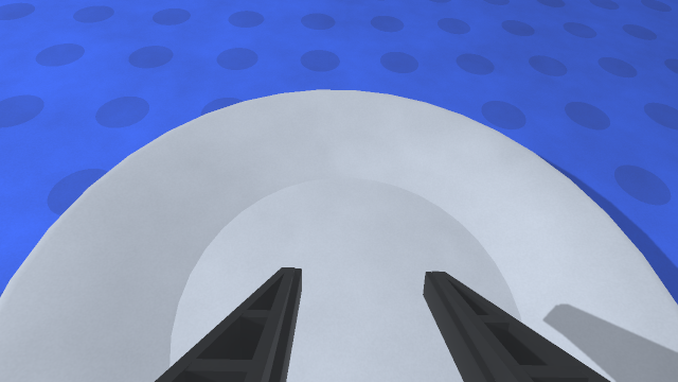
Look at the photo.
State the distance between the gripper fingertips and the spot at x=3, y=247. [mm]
151 millimetres

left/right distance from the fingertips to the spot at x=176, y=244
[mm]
72 millimetres to the left

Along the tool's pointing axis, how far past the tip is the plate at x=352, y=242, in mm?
49 millimetres

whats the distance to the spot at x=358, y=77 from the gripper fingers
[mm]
167 millimetres

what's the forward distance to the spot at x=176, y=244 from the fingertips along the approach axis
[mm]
41 millimetres

